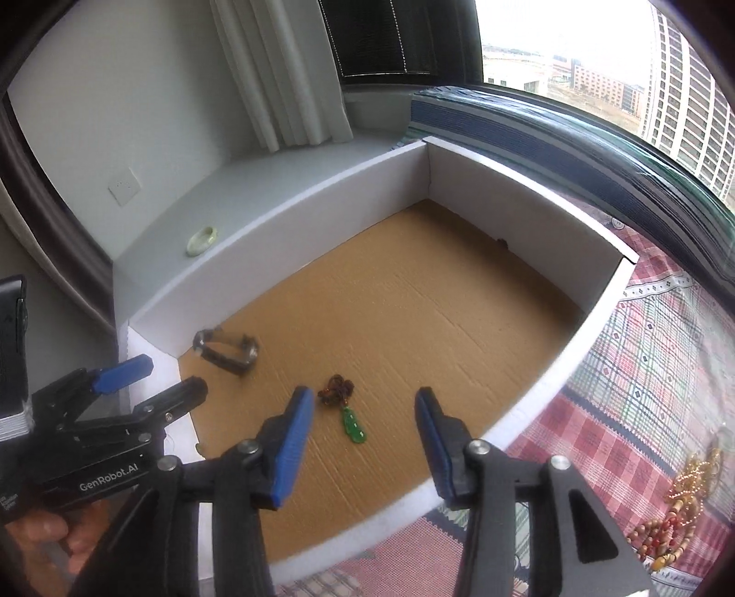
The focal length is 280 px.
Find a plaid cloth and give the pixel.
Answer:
[642,368]

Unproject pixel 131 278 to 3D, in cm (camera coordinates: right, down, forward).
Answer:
(-55.7, -9.4, 50.8)

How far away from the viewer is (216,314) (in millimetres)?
323

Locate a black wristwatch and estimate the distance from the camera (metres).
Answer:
(229, 352), 0.310 metres

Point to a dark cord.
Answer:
(336, 391)

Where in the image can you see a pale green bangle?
[202, 240]

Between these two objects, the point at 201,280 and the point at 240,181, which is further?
the point at 240,181

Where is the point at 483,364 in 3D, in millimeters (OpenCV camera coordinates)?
(113, 44, 245)

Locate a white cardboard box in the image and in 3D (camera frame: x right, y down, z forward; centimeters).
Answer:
(285, 221), at (-8.6, -10.8, 29.5)

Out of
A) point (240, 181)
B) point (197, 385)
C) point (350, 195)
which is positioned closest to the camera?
point (197, 385)

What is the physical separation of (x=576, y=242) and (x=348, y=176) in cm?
25.9

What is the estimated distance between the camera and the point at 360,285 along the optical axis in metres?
0.323

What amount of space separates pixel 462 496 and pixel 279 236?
1.002 ft

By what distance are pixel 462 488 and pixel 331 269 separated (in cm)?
30.8

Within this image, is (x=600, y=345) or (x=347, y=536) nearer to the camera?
(x=347, y=536)

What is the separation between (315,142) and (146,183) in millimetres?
517

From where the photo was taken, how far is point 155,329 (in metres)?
0.274

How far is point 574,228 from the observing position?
0.673 ft

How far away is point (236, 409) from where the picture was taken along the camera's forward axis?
269mm

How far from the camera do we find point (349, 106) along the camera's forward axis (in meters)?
0.588

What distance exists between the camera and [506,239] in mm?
306

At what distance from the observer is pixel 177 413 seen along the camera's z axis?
0.117 meters
